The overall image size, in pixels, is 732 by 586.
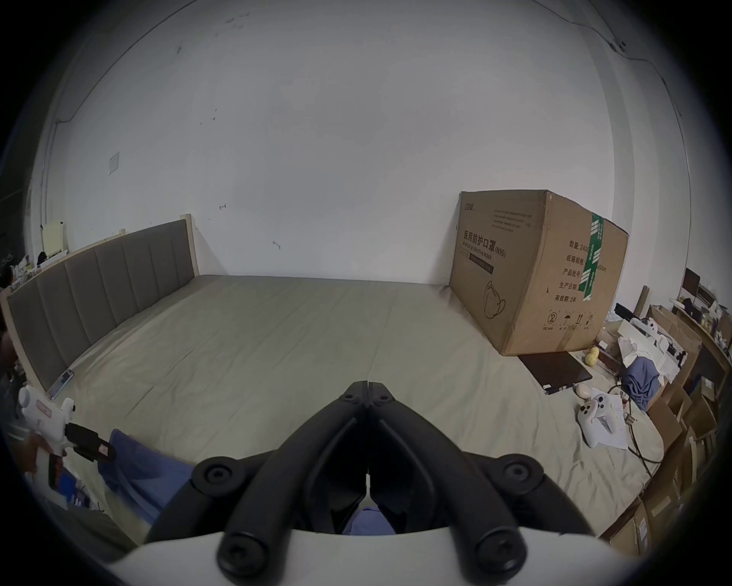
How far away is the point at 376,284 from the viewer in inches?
41.50

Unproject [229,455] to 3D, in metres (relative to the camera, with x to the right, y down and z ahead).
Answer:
(-0.238, 0.283, 0.260)

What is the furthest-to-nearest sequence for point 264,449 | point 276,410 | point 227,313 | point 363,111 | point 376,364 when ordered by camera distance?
point 363,111 → point 227,313 → point 376,364 → point 276,410 → point 264,449

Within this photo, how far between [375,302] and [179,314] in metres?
0.809

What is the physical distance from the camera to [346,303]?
33.28 inches

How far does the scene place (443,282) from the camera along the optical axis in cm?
112.4

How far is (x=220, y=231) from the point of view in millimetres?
1021

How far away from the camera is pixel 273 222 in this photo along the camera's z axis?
3.317 feet

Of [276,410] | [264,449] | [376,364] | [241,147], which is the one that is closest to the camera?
[264,449]

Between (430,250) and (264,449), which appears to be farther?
(430,250)

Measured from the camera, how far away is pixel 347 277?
112.1cm

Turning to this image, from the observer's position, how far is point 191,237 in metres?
1.006

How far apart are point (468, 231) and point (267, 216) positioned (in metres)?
0.979

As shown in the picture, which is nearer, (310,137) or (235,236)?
(310,137)

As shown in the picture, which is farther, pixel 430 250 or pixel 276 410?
pixel 430 250

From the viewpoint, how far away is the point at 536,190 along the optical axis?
415 mm

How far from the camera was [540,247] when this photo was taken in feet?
1.416

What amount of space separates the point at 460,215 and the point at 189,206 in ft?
5.024

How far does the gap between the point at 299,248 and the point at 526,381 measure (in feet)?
3.581

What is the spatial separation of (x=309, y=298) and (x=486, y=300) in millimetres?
686

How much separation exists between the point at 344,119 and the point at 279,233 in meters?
0.656

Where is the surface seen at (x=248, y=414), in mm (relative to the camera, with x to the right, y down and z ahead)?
(-234, 242, 352)

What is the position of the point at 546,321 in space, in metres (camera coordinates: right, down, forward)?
(0.555, 0.085, 0.512)
